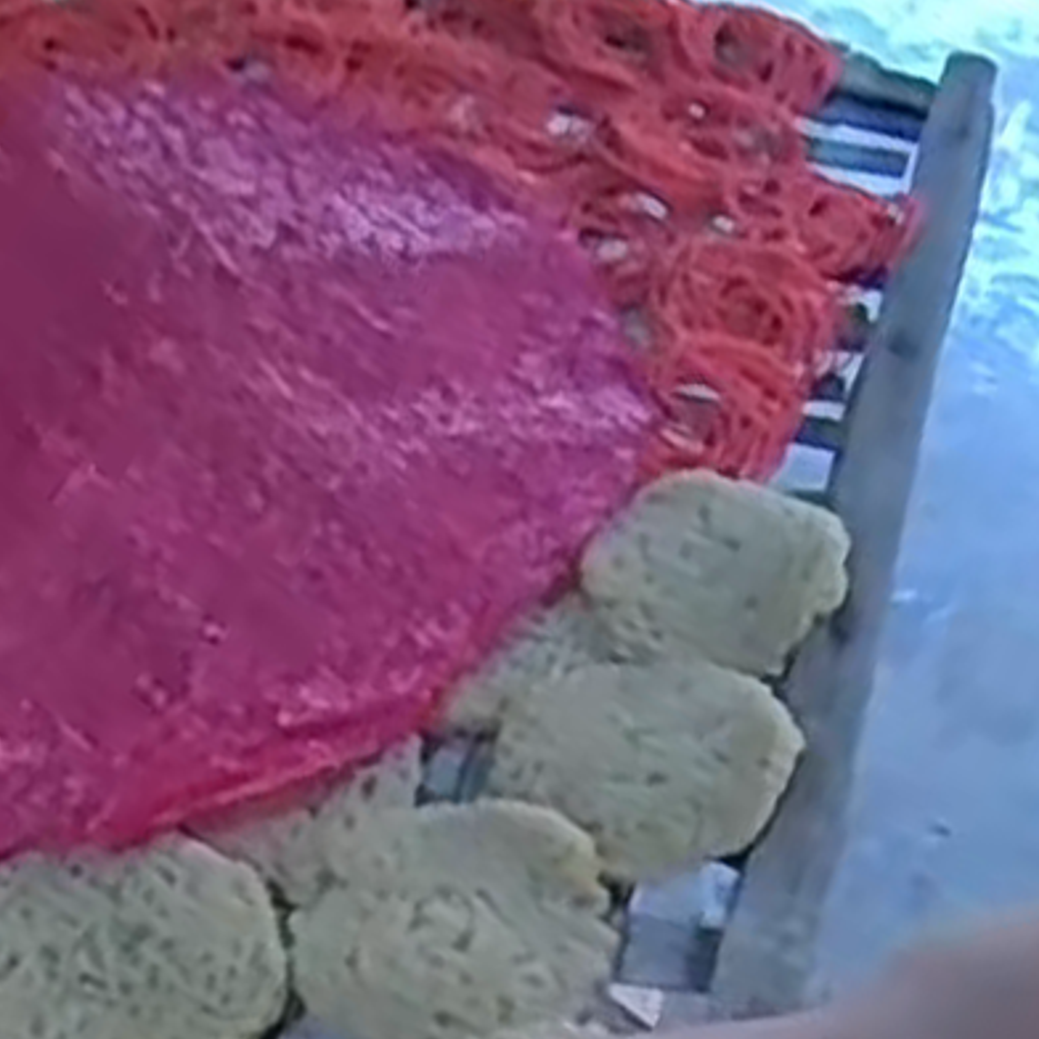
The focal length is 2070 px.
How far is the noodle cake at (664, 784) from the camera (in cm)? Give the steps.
Edge pixels: (492, 746), (804, 746)
Actual span ≈ 8.4 cm
Span in the image = 804 - 492 = 312 px
Distance = focal length * actual span / span in the image = 2070 * 8.4 / 312 = 55.7 cm
